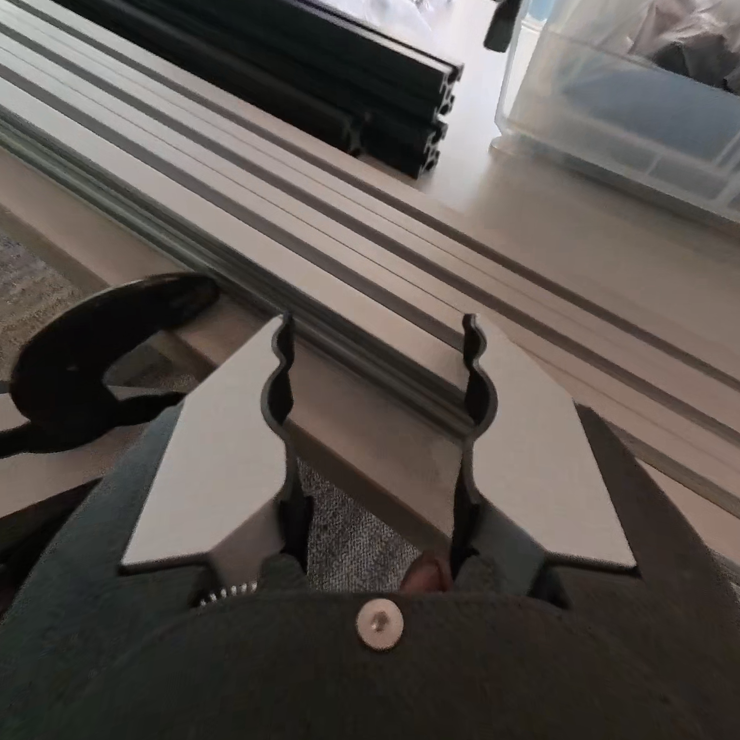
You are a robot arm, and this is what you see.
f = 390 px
Of the point at column 239, row 555 and the point at column 350, row 486, which lies nearer to the camera?

The point at column 239, row 555.

Please tell me whether the point at column 44, row 19 or the point at column 149, row 392 is farther from the camera.

The point at column 44, row 19.

Which one is closer up, the point at column 591, row 242 or the point at column 46, row 115?

The point at column 46, row 115.

